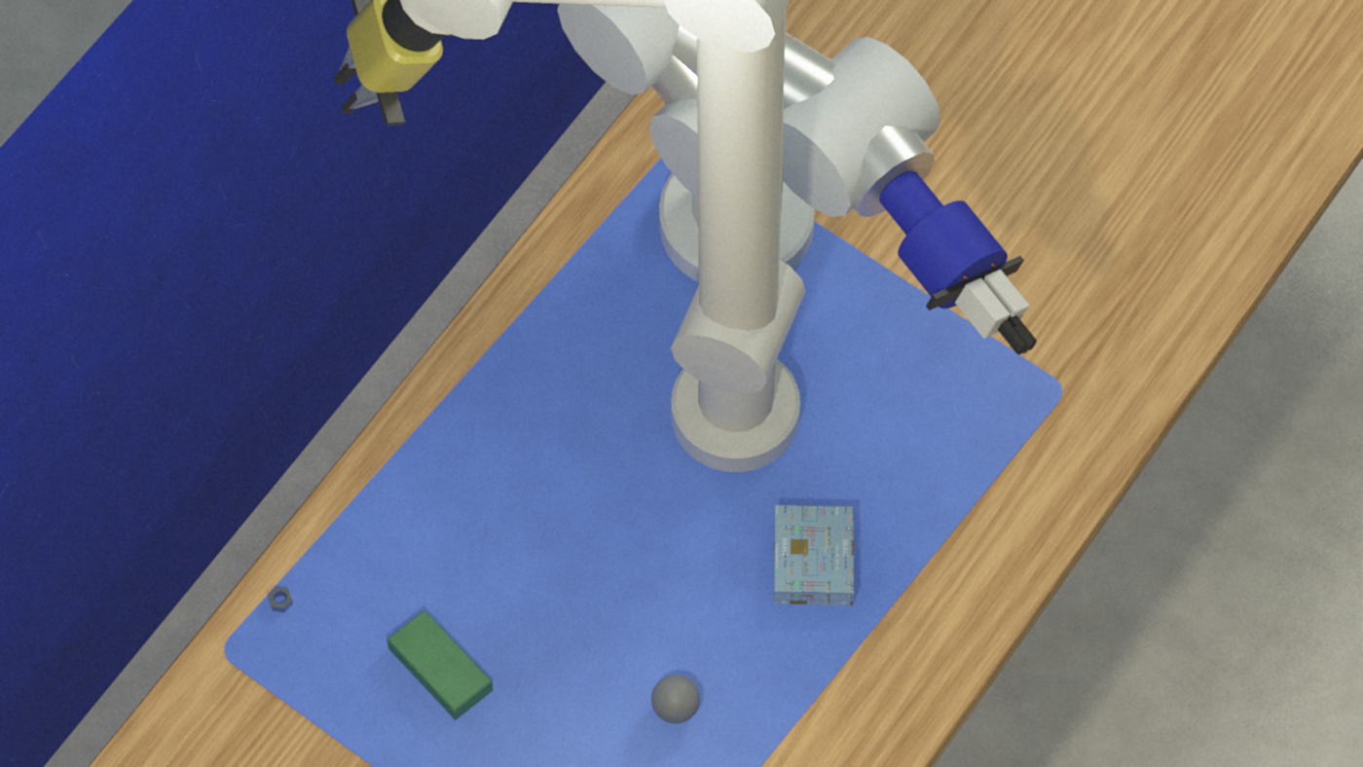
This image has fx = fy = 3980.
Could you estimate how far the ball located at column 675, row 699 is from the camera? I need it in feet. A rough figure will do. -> 11 ft
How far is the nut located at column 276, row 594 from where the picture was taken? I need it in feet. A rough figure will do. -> 12 ft
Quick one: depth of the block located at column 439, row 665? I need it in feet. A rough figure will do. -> 11 ft
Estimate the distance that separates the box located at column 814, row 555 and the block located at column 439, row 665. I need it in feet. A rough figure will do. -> 1 ft
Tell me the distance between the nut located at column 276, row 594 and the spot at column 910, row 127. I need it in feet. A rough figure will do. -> 2 ft
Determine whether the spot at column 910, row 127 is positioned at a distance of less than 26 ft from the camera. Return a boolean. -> true
